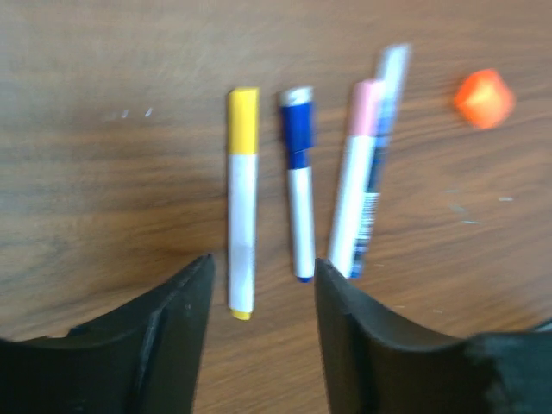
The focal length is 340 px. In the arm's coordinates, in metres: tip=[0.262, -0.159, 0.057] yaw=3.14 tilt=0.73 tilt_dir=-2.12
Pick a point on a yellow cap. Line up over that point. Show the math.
Yellow cap: pixel (242, 116)
Going straight down, the gripper lands at: (239, 243)
Offset right in the picture ≈ 0.002 m
Offset up in the picture ≈ 0.064 m
Picture right, in the arm's axes = (cos(yaw), sin(yaw)) = (cos(3.14), sin(3.14)) = (-1.000, 0.002)
Picture up, in the arm's axes = (-sin(yaw), cos(yaw)) = (-0.002, -1.000)
Move = offset right * picture right + offset up * picture up = 0.002 * (-1.000, 0.002) + 0.064 * (-0.002, -1.000) = (-0.002, -0.064) m
Target = tip + move = (0.262, -0.159) + (-0.002, -0.064) = (0.260, -0.223) m
Length of the move = sqrt((-0.002)^2 + (-0.064)^2) = 0.064 m
Lined up before the move (within 0.02 m)? 0.064 >= 0.02, so no
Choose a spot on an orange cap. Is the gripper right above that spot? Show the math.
Orange cap: pixel (484, 98)
Going straight down, the gripper lands at: (239, 243)
Offset right in the picture ≈ 0.166 m
Offset up in the picture ≈ 0.079 m
Picture right, in the arm's axes = (cos(yaw), sin(yaw)) = (cos(3.14), sin(3.14)) = (-1.000, 0.002)
Picture up, in the arm's axes = (-sin(yaw), cos(yaw)) = (-0.002, -1.000)
Move = offset right * picture right + offset up * picture up = 0.166 * (-1.000, 0.002) + 0.079 * (-0.002, -1.000) = (-0.166, -0.079) m
Target = tip + move = (0.262, -0.159) + (-0.166, -0.079) = (0.096, -0.238) m
Length of the move = sqrt((-0.166)^2 + (-0.079)^2) = 0.184 m
Lined up (within 0.02 m)? 0.184 >= 0.02, so no
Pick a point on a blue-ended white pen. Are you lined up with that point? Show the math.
Blue-ended white pen: pixel (296, 101)
Going straight down, the gripper lands at: (239, 243)
Offset right in the picture ≈ 0.028 m
Offset up in the picture ≈ 0.071 m
Picture right, in the arm's axes = (cos(yaw), sin(yaw)) = (cos(3.14), sin(3.14)) = (-1.000, 0.002)
Picture up, in the arm's axes = (-sin(yaw), cos(yaw)) = (-0.002, -1.000)
Move = offset right * picture right + offset up * picture up = 0.028 * (-1.000, 0.002) + 0.071 * (-0.002, -1.000) = (-0.028, -0.071) m
Target = tip + move = (0.262, -0.159) + (-0.028, -0.071) = (0.234, -0.230) m
Length of the move = sqrt((-0.028)^2 + (-0.071)^2) = 0.076 m
Lined up (within 0.02 m)? 0.076 >= 0.02, so no
